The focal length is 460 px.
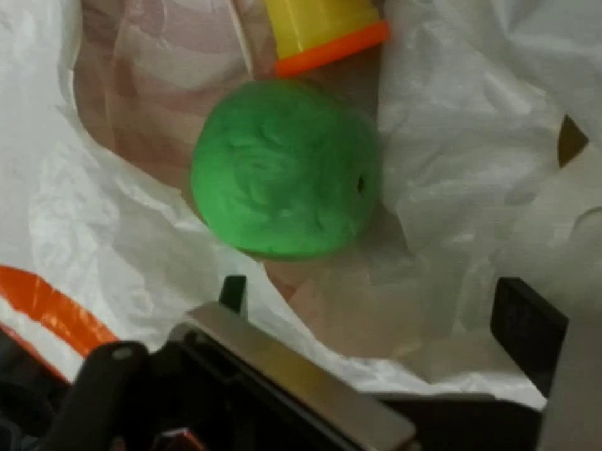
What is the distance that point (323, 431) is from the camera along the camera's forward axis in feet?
0.249

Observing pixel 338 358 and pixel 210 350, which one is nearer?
pixel 210 350

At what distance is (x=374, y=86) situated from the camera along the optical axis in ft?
0.704

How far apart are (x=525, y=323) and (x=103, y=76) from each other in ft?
0.794

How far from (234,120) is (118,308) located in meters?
0.088

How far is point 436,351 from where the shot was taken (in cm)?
16.2

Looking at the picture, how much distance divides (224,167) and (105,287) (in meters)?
0.072

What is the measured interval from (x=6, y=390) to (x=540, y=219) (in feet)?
8.293

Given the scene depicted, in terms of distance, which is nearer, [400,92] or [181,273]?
[181,273]

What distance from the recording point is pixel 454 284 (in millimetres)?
187

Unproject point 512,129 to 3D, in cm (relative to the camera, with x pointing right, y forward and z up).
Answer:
(8.3, 18.4, 3.8)

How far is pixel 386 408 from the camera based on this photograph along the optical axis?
0.078 metres

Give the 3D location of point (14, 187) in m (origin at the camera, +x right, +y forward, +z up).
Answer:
(-0.123, 0.194, 0.016)

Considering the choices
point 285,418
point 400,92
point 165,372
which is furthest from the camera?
point 400,92

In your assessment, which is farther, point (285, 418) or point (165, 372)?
point (165, 372)

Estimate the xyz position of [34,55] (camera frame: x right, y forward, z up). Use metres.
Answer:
(-0.106, 0.179, 0.067)

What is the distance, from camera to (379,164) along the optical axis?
19.4cm

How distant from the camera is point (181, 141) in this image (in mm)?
274

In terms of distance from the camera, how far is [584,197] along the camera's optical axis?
0.150 metres

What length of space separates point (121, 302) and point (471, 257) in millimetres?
141

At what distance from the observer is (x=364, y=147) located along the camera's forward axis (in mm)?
182

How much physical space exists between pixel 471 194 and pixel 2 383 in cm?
246.4

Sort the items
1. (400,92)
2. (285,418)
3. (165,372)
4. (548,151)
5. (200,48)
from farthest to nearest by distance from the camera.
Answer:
(200,48) > (400,92) > (548,151) > (165,372) > (285,418)
